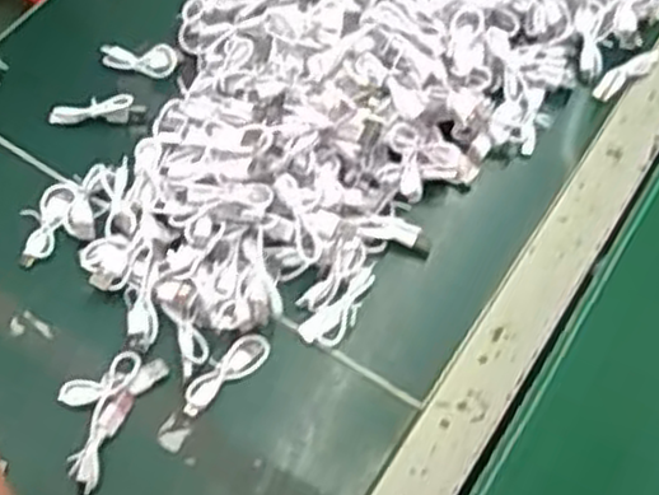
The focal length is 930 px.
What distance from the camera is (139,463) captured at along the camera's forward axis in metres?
0.517

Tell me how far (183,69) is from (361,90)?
0.137 m

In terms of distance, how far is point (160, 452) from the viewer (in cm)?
52.2

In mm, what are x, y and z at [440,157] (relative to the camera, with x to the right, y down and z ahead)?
(74, -60, 628)

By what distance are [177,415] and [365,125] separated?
0.704ft

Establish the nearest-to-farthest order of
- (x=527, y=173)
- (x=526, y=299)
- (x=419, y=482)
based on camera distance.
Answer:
(x=419, y=482) → (x=526, y=299) → (x=527, y=173)

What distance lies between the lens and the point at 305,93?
0.595 metres

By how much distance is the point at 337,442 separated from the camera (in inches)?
21.19

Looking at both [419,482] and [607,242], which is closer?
[419,482]

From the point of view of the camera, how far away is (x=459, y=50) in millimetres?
648

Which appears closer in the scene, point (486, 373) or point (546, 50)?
point (486, 373)

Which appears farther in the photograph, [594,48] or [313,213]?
[594,48]

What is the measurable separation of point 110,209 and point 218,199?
8.1cm

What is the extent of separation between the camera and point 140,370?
537 mm

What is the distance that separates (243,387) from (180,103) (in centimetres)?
20.0

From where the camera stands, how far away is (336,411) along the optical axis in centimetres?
54.9

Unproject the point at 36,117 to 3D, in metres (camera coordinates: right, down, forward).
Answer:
(-0.207, -0.092, 0.639)

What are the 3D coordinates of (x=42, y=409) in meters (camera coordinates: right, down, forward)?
(-0.166, 0.094, 0.524)

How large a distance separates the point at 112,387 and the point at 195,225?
111mm

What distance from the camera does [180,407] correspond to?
534 mm

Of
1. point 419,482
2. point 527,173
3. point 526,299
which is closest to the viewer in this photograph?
point 419,482

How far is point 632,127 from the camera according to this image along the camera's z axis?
0.692m

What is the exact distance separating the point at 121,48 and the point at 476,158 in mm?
266
